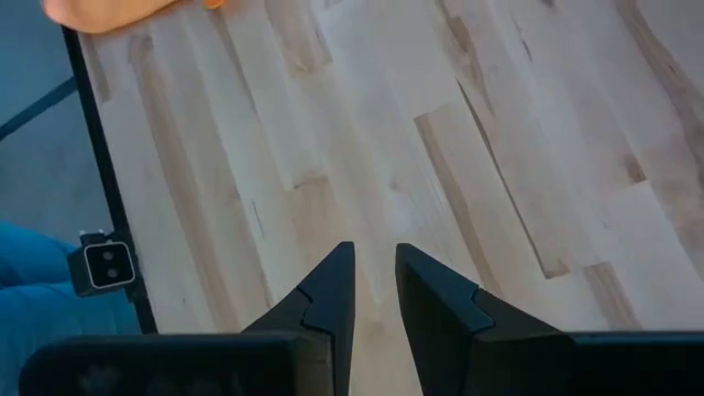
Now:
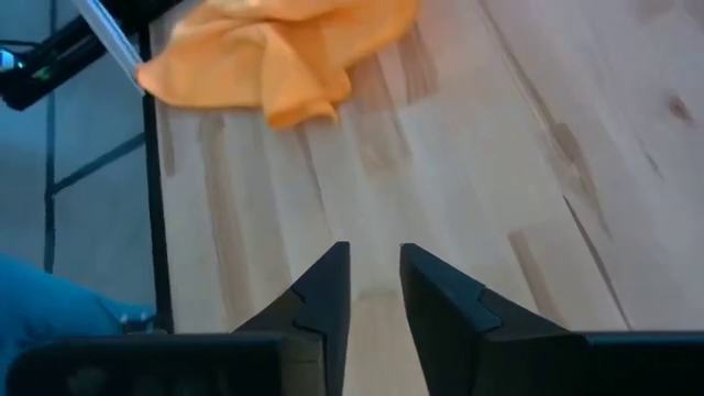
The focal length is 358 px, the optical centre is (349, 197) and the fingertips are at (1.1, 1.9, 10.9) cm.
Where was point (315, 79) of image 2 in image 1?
out of view
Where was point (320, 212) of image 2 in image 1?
[254, 116]
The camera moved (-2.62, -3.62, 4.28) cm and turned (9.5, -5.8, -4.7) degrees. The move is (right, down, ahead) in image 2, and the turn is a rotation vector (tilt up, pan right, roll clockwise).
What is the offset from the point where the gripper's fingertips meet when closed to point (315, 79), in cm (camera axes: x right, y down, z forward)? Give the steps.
Match in image 1: out of view, so can't triangulate
Depth by eye ≈ 33.3 cm
Right of the camera = (x - centre x) × depth / focal length = (315 - 349) × 33.3 / 358 = -3.2 cm
Down from the camera = (y - centre y) × depth / focal length = (79 - 197) × 33.3 / 358 = -11.0 cm
From the fingertips = (right, down, depth) - fingertips = (-3.2, -11.0, 33.3) - (1.1, 1.9, 10.9) = (-4.3, -12.9, 22.4) cm
Between the fingers? no
